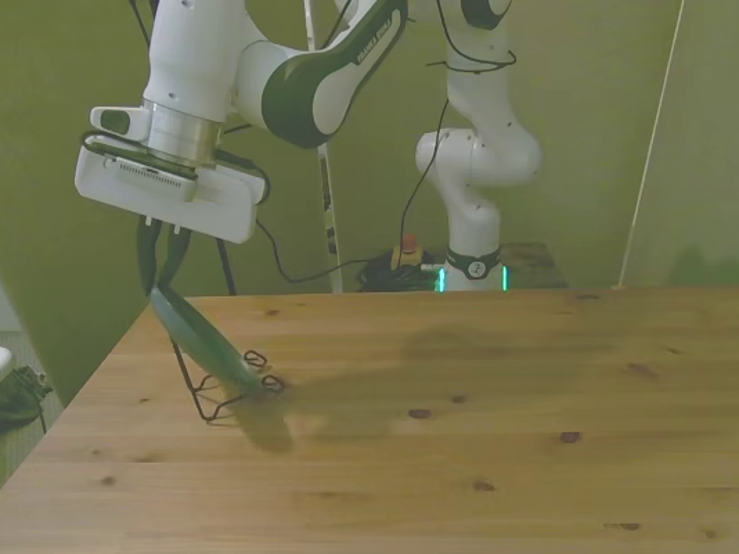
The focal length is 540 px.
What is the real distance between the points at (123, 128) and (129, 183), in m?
0.06
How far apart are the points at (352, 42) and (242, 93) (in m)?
0.14
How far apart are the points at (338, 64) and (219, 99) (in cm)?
13.4
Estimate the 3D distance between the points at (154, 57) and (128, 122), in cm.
7.2
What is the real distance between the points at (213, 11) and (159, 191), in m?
0.20
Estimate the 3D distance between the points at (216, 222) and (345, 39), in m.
0.25
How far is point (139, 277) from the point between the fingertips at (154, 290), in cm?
2.5
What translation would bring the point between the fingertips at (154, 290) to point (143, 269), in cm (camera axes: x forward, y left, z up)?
-2.1, 0.4, 2.3
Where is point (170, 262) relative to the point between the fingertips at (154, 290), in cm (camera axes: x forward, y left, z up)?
-2.3, -3.0, 3.1
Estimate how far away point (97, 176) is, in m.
0.60
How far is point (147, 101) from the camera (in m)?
0.56
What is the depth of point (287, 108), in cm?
57.1
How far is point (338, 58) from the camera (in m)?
0.59
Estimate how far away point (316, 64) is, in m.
0.57
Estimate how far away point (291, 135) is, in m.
0.59
